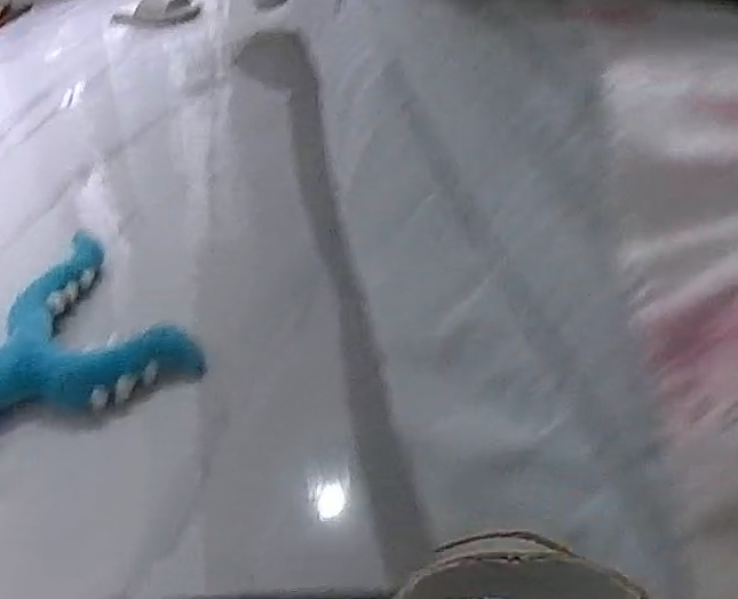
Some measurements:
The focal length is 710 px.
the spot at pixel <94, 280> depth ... 82 cm
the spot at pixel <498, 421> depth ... 23 cm
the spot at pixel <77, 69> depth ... 133 cm
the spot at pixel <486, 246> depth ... 25 cm
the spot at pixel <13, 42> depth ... 153 cm
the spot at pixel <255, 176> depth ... 96 cm
